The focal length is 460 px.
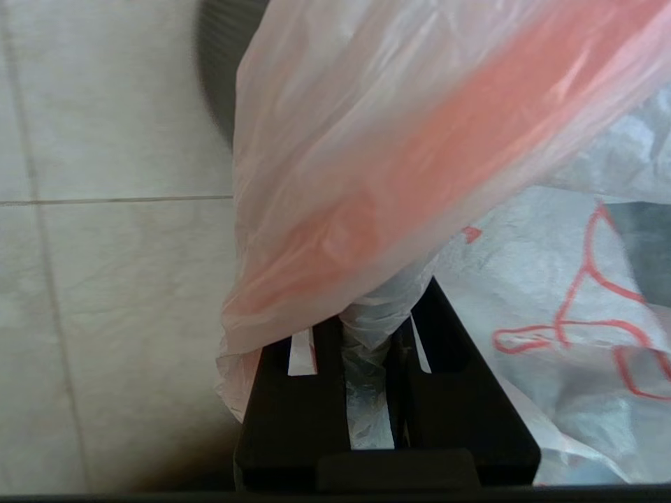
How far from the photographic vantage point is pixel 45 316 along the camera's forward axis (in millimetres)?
356

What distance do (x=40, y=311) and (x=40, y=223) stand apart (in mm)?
78

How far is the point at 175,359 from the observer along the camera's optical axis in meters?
0.422

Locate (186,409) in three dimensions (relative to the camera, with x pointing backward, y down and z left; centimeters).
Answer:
(-45.2, 16.1, 15.3)

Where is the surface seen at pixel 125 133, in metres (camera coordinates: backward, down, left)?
(-0.326, -0.087, 0.155)

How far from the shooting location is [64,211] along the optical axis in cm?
32.9

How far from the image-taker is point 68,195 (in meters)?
0.327

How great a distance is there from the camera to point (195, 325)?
417 millimetres

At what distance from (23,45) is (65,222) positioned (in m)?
0.123

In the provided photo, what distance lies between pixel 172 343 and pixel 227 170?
0.560ft

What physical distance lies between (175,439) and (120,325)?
154 millimetres

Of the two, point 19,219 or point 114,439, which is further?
point 114,439

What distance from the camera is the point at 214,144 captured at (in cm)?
35.7

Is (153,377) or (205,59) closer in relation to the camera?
(205,59)

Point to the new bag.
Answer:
(421, 161)

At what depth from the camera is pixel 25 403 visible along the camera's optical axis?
378 mm

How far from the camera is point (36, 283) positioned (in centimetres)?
34.2

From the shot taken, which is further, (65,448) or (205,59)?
(65,448)
